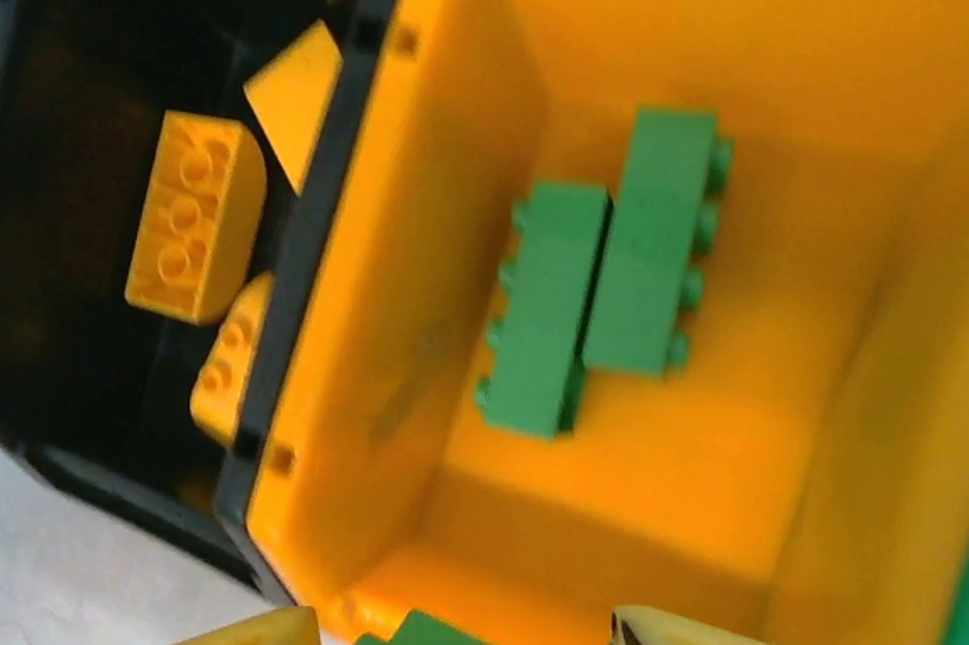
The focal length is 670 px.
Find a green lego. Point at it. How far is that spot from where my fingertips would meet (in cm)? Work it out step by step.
Where the fingertips would meet: pixel (463, 642), depth ≈ 9.3 cm
Green lego: pixel (676, 165), depth ≈ 15.5 cm
Forward = object depth - fingertip depth = 15.5 - 9.3 = 6.2 cm
Right of the fingertips ≈ 5.1 cm
Down from the fingertips ≈ -8.8 cm
Total distance = sqrt(forward^2 + right^2 + down^2) = sqrt(6.2^2 + 5.1^2 + (-8.8)^2) = 11.9 cm
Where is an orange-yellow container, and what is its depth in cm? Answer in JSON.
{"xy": [783, 491], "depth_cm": 17.4}
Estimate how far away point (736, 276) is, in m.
0.18
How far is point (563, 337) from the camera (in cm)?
16.4
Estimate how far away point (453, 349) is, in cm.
18.6
